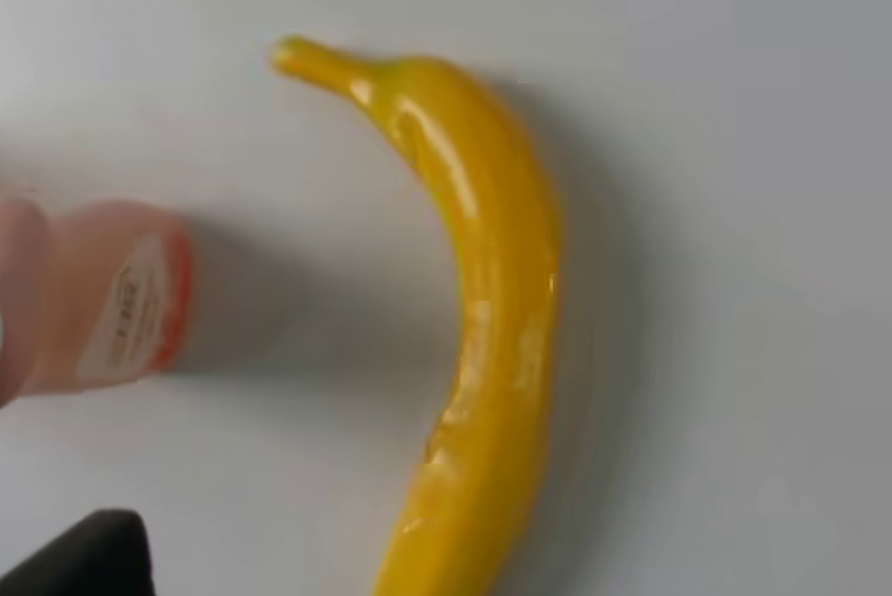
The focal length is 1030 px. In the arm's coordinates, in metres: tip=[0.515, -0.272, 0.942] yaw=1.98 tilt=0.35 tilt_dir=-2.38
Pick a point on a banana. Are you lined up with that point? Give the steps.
Banana: pixel (458, 138)
Going straight down, the gripper lands at: (587, 320)
Error right in the picture ≈ -0.038 m
Error up in the picture ≈ 0.057 m
Picture right, in the arm's axes = (cos(yaw), sin(yaw)) = (cos(1.98), sin(1.98)) = (-0.398, 0.917)
Picture up, in the arm's axes = (-sin(yaw), cos(yaw)) = (-0.917, -0.398)
Move = error right × picture right + error up × picture up = -0.038 × (-0.398, 0.917) + 0.057 × (-0.917, -0.398) = (-0.037, -0.058) m
New position = tip + move = (0.515, -0.272) + (-0.037, -0.058) = (0.478, -0.330) m
Distance to move = √((-0.037)² + (-0.058)²) = 0.069 m
Lined up (within 0.02 m)? 0.069 ≥ 0.02, so no
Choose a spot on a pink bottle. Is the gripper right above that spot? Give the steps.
Pink bottle: pixel (82, 294)
Going straight down, the gripper lands at: (587, 320)
Error right in the picture ≈ -0.126 m
Error up in the picture ≈ 0.014 m
Picture right, in the arm's axes = (cos(yaw), sin(yaw)) = (cos(1.98), sin(1.98)) = (-0.398, 0.917)
Picture up, in the arm's axes = (-sin(yaw), cos(yaw)) = (-0.917, -0.398)
Move = error right × picture right + error up × picture up = -0.126 × (-0.398, 0.917) + 0.014 × (-0.917, -0.398) = (0.037, -0.121) m
New position = tip + move = (0.515, -0.272) + (0.037, -0.121) = (0.552, -0.393) m
Distance to move = √(0.037² + (-0.121)²) = 0.127 m
Lined up (within 0.02 m)? 0.127 ≥ 0.02, so no
